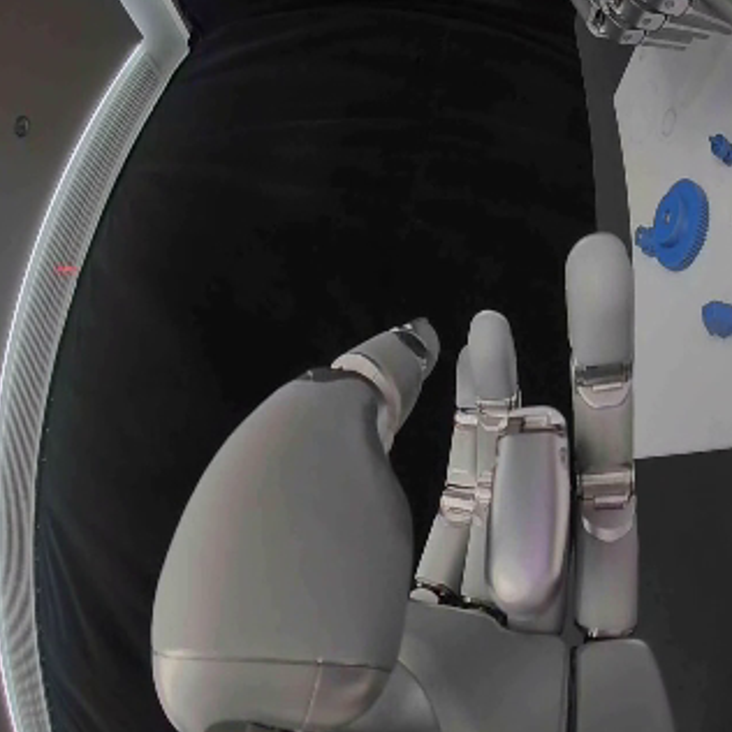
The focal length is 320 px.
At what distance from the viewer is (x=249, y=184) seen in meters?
0.806

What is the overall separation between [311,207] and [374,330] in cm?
31.1

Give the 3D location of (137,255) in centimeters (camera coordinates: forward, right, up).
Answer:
(84.0, -71.2, 29.2)

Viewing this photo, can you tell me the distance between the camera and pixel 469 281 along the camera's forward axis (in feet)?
2.182

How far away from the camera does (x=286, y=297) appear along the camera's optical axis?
716 millimetres

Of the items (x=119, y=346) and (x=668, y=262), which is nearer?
(x=668, y=262)

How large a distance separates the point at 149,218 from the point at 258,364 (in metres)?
0.623

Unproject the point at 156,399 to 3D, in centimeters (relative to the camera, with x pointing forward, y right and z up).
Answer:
(71.5, -53.9, -5.3)

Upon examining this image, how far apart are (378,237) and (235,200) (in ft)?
1.376

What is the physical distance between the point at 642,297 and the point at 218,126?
114.8 centimetres

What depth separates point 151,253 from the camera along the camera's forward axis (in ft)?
2.714

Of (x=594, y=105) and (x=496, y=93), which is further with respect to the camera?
(x=496, y=93)

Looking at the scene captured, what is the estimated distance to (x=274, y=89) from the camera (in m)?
0.874

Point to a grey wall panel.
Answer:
(5,327)

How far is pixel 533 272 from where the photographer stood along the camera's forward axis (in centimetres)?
65.0

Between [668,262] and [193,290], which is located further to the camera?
[193,290]

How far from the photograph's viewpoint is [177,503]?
0.649 metres

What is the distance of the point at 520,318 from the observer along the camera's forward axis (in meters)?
0.634

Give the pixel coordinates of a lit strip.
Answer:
[61, 306]
